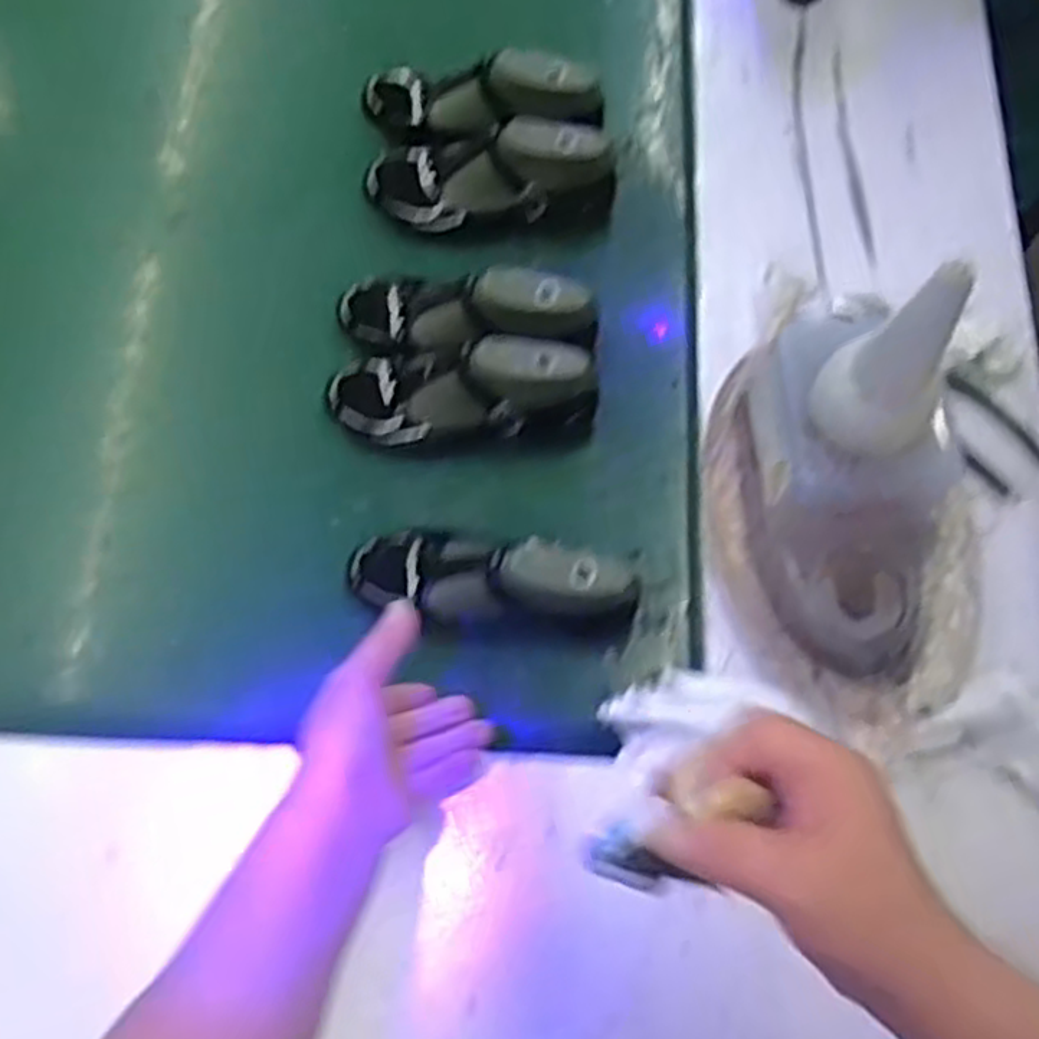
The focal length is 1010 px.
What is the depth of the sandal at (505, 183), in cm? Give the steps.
Opposite edges: (363, 188), (617, 162)
True size ≈ 21.0 cm
Size in the image = sqrt((617 - 363)^2 + (188 - 162)^2) = 255 px
Distance = focal length * true size / size in the image = 1010 * 21.0 / 255 = 83.2 cm
